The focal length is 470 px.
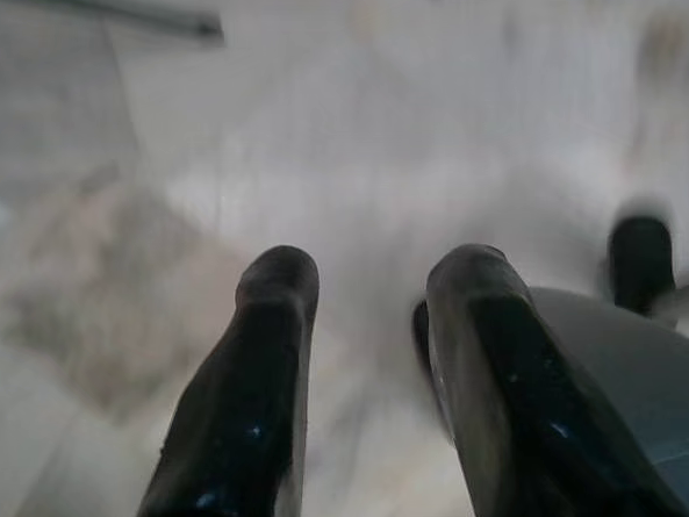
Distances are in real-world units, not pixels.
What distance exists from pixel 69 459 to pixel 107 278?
25.7cm

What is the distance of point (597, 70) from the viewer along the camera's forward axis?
1.857ft

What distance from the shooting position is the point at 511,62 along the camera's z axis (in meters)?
0.567

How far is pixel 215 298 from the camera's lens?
0.599 metres

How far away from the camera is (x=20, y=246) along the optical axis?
23.61 inches

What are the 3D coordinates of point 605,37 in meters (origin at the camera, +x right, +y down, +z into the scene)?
(0.317, -0.267, 0.563)

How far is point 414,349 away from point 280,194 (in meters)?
0.259

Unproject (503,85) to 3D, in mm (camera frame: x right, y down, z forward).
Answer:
(195, -211, 570)

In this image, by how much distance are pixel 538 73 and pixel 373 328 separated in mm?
374

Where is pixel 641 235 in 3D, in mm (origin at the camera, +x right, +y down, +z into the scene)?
(359, -28, 562)

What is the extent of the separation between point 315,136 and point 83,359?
1.388 feet

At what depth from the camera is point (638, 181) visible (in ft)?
1.886

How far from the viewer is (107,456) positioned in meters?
0.621

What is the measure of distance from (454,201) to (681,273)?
300 mm

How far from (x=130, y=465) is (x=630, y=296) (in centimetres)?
67.1

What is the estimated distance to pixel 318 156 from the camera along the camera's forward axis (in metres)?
0.580

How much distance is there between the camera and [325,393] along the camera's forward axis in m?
0.607

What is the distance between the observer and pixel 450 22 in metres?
0.563
